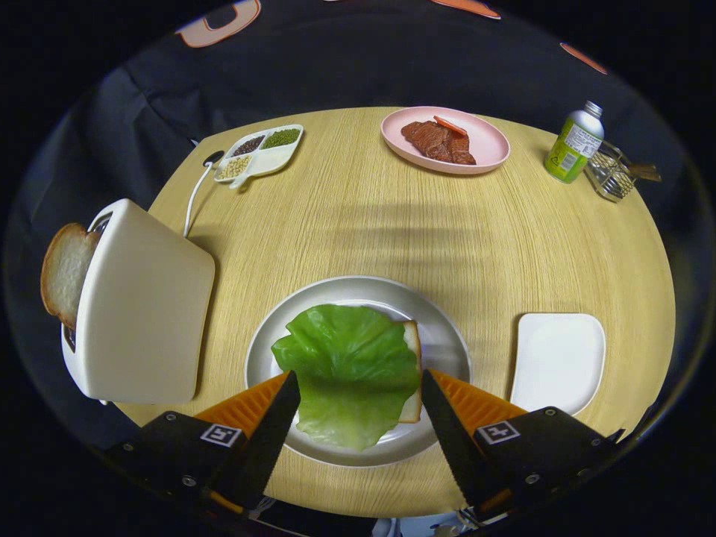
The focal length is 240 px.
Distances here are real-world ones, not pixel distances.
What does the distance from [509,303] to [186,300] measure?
0.350 metres

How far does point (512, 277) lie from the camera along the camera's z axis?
237 millimetres

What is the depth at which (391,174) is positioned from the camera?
1.072 ft

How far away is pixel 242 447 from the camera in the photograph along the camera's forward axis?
5.8 cm

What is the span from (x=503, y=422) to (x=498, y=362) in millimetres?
162

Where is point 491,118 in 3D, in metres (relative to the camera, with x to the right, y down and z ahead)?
(0.310, -0.414, 0.406)

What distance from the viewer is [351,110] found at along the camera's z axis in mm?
448

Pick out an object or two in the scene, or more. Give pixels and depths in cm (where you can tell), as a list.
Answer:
- bread slice (412, 409): 17.9 cm
- white toaster (138, 306)
- leafy greens (348, 369): 18.8 cm
- grey plate (451, 350): 20.1 cm

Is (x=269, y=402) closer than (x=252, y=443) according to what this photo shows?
No

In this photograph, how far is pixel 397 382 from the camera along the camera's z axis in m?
0.180

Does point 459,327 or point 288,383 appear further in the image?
point 459,327

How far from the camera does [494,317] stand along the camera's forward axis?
22.0cm

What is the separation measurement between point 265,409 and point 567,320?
0.305 metres

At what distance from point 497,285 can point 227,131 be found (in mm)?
750

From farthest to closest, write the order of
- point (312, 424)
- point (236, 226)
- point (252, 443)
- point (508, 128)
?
1. point (508, 128)
2. point (236, 226)
3. point (312, 424)
4. point (252, 443)

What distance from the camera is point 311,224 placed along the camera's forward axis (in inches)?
11.93

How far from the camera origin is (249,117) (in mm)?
621

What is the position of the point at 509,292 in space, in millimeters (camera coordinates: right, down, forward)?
(165, 29, 229)
